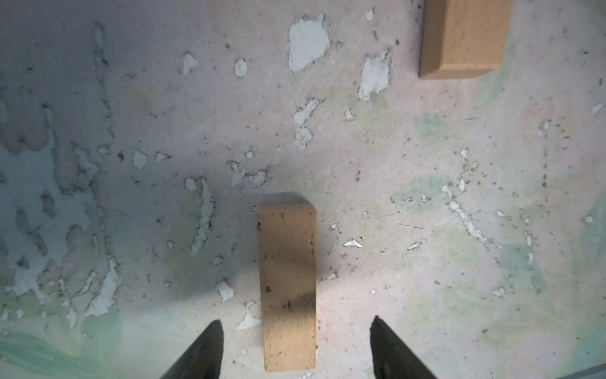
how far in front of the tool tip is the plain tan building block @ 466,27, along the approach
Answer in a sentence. In the gripper's forward direction, the gap from the tips to the plain tan building block @ 466,27 measures 4.6 centimeters.
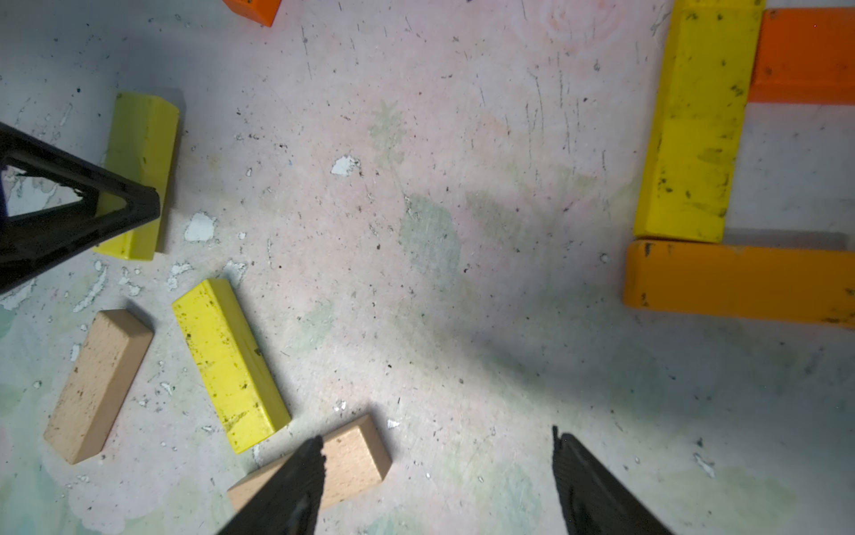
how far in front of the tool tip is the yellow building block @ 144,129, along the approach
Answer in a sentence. In the gripper's forward direction, the gap from the tips to the yellow building block @ 144,129 measures 12.1 centimeters.
